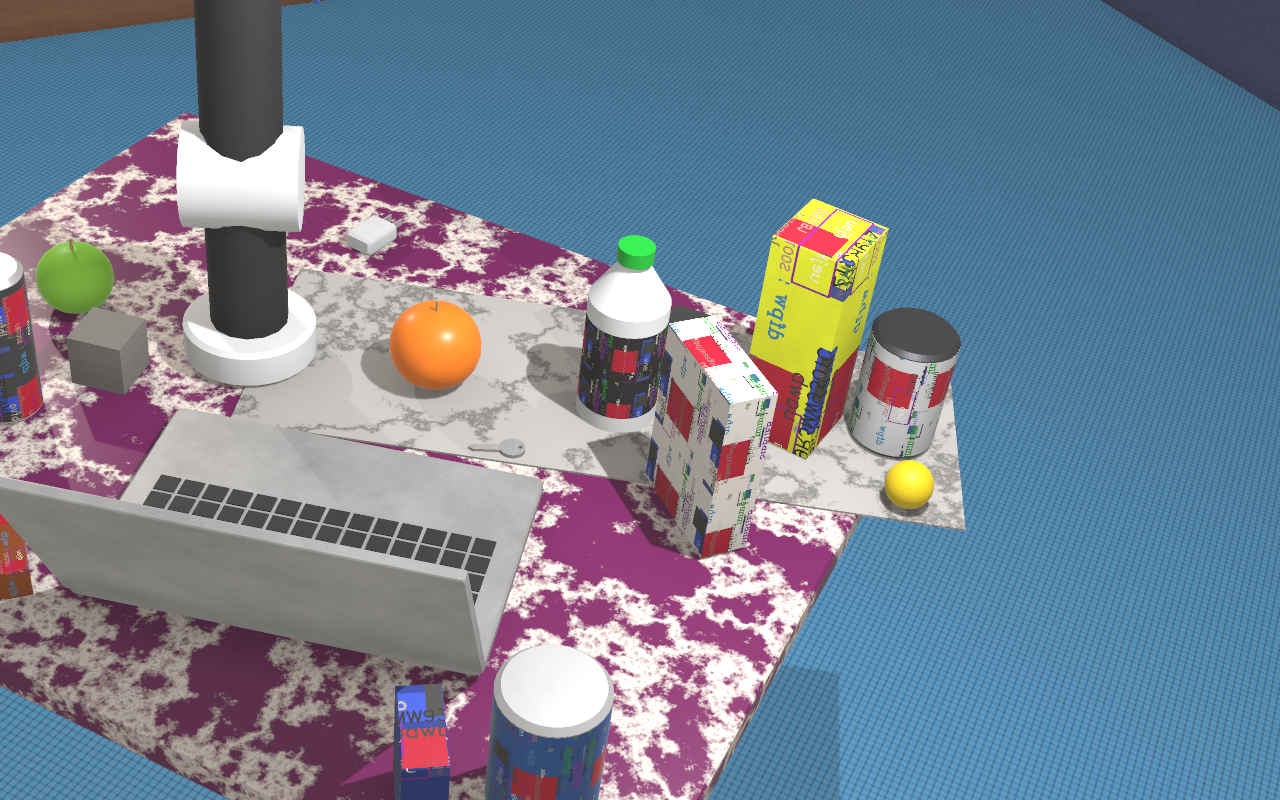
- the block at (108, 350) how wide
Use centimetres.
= 6.9
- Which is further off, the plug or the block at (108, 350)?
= plug
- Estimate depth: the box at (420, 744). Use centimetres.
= 96.0
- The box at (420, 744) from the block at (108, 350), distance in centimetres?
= 50.1
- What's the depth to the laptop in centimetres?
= 98.4
